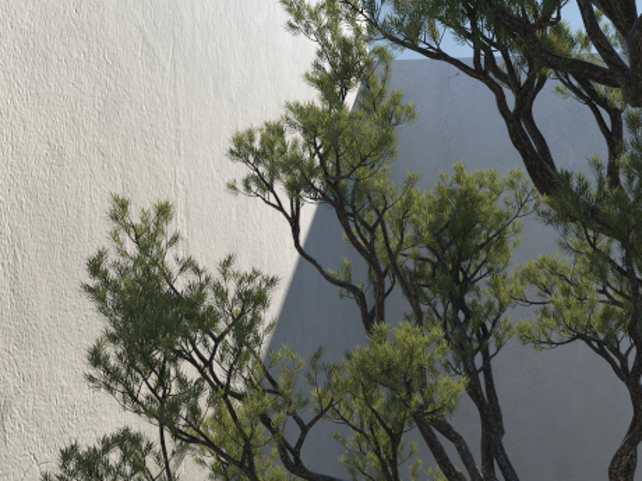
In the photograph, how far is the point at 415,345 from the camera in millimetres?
2715

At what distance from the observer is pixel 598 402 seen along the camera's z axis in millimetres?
6110

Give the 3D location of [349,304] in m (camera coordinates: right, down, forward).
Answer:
(0.14, 0.31, 5.99)

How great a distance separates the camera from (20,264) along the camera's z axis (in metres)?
2.84

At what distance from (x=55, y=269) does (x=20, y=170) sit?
263 mm

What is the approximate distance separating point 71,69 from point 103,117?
200 mm

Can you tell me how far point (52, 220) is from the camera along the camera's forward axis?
9.85ft

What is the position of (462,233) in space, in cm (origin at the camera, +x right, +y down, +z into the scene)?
(46, -2, 407)

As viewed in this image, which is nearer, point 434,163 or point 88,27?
point 88,27

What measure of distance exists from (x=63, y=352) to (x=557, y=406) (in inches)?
144

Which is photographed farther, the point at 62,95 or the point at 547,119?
the point at 547,119

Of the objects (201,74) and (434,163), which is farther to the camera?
(434,163)

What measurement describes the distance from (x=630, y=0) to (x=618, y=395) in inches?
137

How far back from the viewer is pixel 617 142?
114 inches

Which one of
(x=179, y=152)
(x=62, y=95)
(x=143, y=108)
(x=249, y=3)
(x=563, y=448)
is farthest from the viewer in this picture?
(x=563, y=448)

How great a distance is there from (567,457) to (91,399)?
355 cm

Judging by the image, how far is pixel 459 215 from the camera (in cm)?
384

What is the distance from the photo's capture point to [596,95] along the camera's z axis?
3.23 metres

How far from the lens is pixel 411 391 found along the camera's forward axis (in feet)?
9.43

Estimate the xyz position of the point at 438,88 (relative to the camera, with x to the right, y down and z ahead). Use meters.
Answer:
(0.61, -0.78, 6.47)

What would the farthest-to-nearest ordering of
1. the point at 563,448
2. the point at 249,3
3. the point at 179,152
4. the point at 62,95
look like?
the point at 563,448 → the point at 249,3 → the point at 179,152 → the point at 62,95

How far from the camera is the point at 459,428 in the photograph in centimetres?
627

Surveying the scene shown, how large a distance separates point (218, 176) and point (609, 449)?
2.89m
